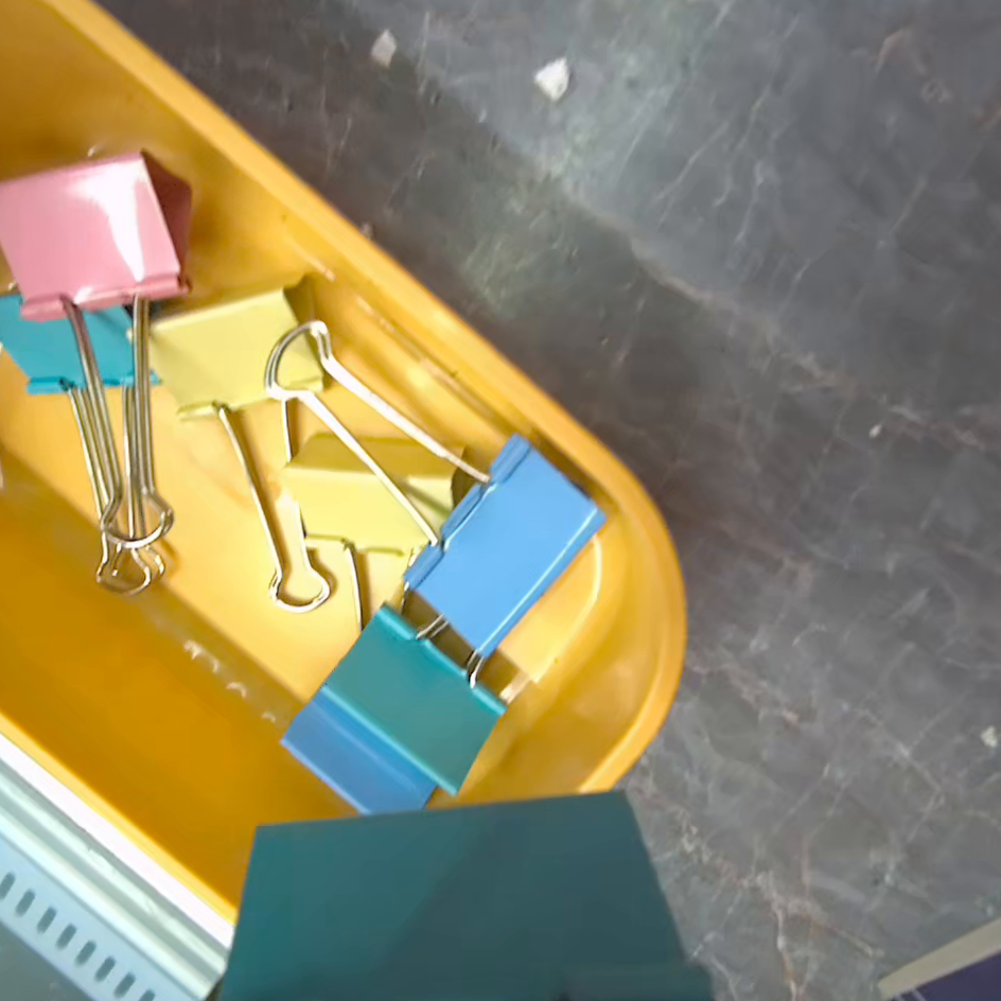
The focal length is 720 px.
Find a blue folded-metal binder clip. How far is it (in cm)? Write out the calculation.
Position in the image: (521, 527)
Endpoints: (455, 508), (549, 587)
Apparent span = √((549 − 455)² + (587 − 508)²) = 123 px
Real span ≈ 3.3 cm
Distance = focal length × real span / apparent span = 720 × 3.3 / 123 = 19.3 cm
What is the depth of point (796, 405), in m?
0.205
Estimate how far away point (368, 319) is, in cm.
21.9
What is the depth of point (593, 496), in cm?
20.5
